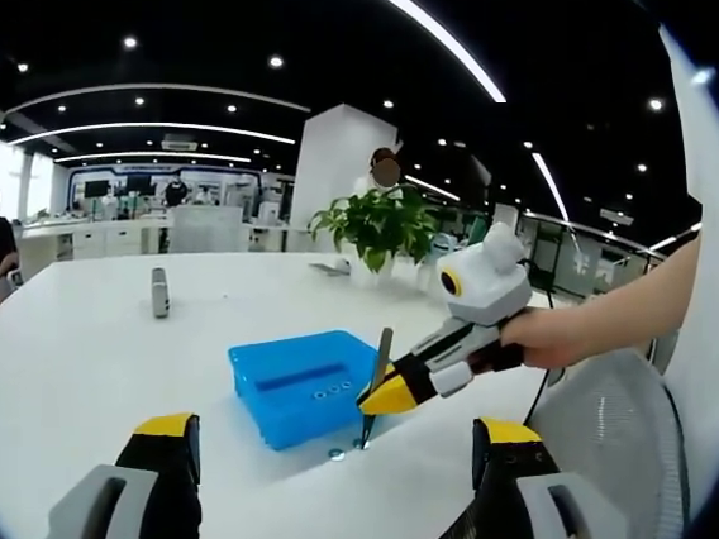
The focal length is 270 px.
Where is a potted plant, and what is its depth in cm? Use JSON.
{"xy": [387, 223], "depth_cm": 72.3}
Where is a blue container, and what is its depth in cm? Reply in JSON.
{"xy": [300, 385], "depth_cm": 31.3}
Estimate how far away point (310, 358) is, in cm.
34.2
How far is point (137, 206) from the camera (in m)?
3.752
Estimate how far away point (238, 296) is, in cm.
59.1
